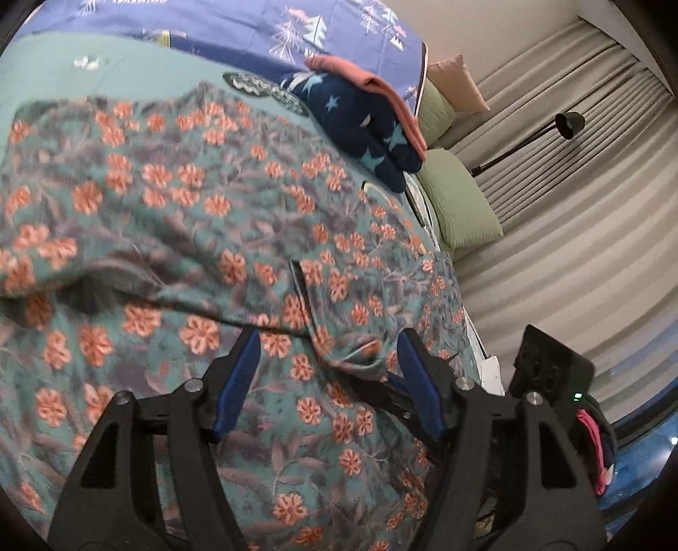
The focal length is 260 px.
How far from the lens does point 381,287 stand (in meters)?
0.236

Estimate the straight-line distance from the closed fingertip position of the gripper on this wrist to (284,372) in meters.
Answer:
0.032

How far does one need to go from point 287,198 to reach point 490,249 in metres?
1.237

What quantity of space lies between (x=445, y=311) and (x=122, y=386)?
12.96 inches

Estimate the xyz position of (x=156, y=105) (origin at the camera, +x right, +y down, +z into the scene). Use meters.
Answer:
(-0.142, -0.134, 0.150)

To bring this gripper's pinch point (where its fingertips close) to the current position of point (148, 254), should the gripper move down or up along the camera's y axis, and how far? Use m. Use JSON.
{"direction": "up", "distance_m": 0.041}

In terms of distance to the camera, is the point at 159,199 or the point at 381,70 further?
the point at 381,70

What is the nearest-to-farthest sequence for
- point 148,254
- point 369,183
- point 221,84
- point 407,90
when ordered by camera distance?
point 148,254 → point 221,84 → point 369,183 → point 407,90

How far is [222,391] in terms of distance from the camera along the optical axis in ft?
0.245

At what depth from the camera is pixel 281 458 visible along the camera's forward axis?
0.336ft

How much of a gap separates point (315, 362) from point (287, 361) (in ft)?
0.067

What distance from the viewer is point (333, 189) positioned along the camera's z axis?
263 millimetres

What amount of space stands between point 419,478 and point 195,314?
0.208 metres

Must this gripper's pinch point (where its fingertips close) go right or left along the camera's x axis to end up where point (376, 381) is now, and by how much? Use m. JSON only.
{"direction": "right", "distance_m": 0.033}

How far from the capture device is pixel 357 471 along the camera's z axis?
0.121 meters

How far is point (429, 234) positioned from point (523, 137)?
0.982 meters

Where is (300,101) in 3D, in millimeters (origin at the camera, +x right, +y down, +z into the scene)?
(-44, -265, 356)

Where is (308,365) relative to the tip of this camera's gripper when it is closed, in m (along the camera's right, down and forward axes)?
(-0.011, 0.023, 0.014)

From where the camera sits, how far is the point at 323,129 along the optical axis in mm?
342

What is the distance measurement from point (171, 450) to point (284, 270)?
0.132 metres

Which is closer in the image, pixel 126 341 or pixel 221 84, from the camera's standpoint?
pixel 126 341

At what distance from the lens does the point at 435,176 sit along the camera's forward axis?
3.520ft

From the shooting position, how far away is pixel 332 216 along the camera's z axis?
0.787 ft

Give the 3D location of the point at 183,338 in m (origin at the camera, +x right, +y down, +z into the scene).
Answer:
(-0.068, 0.034, 0.106)

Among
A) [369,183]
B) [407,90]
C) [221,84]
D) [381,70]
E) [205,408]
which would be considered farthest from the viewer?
[407,90]

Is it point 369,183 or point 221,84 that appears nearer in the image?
point 221,84

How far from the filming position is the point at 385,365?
0.548ft
